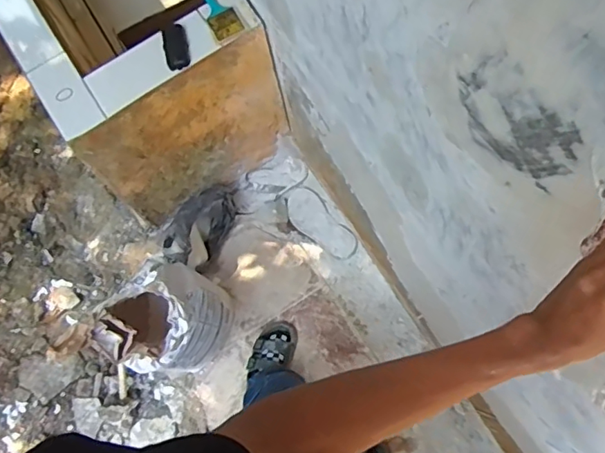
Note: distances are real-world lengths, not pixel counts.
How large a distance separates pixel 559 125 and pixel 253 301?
1260mm

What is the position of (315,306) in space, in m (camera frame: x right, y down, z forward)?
(0.041, 0.245, 1.598)

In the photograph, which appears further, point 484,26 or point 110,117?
point 110,117

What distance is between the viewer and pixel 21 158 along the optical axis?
1948mm

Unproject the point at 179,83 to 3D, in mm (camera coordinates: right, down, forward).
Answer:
(-283, -331, 1224)

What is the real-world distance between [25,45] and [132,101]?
352 millimetres

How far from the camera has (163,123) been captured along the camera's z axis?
4.284 ft

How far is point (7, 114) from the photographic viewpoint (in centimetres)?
201.1

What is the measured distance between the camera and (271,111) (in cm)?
152.8

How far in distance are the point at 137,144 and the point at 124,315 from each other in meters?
0.419

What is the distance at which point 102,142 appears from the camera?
1.250 m

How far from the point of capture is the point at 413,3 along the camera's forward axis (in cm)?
59.0

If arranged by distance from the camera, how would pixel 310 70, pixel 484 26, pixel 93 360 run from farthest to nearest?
pixel 93 360 > pixel 310 70 > pixel 484 26

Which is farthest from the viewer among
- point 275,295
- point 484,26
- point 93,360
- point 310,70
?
point 93,360

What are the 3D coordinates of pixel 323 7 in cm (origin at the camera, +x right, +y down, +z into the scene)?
(3.5, -35.0, 84.2)

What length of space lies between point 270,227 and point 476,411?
81.7 cm

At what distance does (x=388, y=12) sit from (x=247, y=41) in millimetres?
621

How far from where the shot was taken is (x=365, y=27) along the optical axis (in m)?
0.747

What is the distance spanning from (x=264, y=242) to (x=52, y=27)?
81.9 centimetres

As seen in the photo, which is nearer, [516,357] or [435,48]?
[516,357]

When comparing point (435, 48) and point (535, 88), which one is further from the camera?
point (435, 48)

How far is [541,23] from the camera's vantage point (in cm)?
42.6

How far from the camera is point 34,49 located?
1291 millimetres
